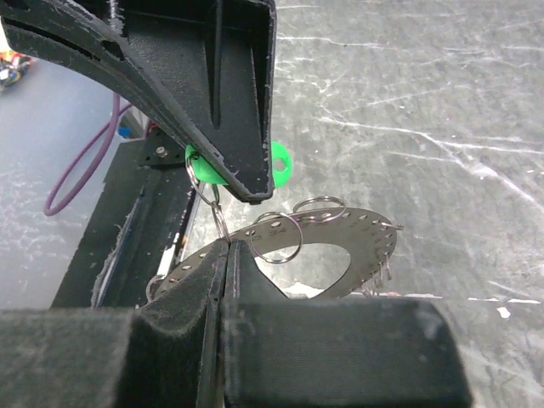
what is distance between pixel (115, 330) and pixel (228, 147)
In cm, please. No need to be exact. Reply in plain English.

Straight-line distance, pixel (115, 330) to pixel (228, 147): 12 centimeters.

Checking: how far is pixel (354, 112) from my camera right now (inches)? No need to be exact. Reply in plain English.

In this image, the depth of pixel (354, 112) is roughly 16 inches.

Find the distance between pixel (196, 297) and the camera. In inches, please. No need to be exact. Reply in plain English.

The z-distance from the camera to pixel (196, 297) is 3 inches.

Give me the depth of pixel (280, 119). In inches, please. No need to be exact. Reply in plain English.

In this image, the depth of pixel (280, 119) is roughly 17 inches.

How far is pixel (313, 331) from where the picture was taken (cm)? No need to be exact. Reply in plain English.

Pixel (313, 331) sits 3 centimeters from the camera.

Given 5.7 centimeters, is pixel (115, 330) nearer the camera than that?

Yes.

